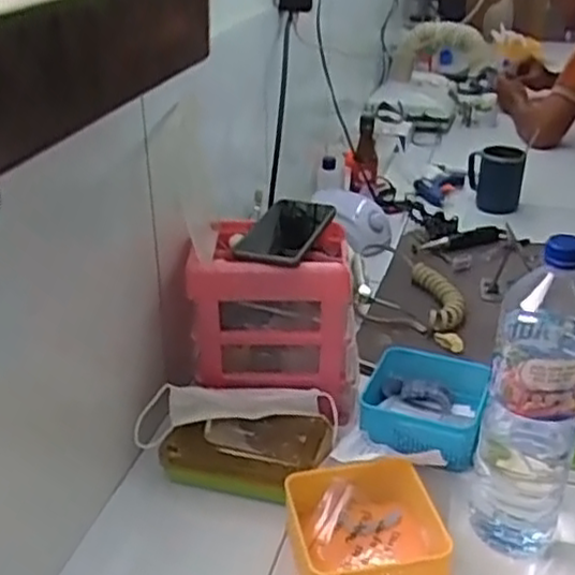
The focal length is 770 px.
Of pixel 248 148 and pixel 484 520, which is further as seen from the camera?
pixel 248 148

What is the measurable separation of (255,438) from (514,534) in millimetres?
274

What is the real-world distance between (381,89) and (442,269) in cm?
87.8

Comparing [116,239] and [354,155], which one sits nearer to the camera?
[116,239]

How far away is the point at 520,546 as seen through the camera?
0.743 meters

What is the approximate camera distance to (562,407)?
2.120 feet

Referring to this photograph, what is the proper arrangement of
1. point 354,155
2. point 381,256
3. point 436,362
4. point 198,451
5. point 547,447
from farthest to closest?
point 354,155 > point 381,256 > point 436,362 > point 198,451 > point 547,447

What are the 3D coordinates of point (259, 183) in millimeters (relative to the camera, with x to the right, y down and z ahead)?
(-49, -177, 1320)

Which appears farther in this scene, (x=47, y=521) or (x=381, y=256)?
(x=381, y=256)

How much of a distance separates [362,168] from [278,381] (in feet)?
2.480

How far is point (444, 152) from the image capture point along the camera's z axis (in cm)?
184.2

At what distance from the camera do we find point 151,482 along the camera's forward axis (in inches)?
32.62

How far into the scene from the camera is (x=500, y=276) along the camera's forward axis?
1.195 m

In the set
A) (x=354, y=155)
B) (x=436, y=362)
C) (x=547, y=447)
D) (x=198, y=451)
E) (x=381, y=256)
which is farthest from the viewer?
(x=354, y=155)

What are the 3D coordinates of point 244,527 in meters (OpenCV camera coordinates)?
(-0.046, 0.255, 0.809)

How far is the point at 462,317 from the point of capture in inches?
43.92

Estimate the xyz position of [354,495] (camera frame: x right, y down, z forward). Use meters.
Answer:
(0.066, 0.205, 0.754)

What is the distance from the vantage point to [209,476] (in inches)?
31.73

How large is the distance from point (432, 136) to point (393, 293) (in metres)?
0.844

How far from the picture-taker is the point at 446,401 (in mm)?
930

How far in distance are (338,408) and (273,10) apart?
62.8 centimetres

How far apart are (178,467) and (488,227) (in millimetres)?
773

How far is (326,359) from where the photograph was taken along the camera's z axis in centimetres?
88.2
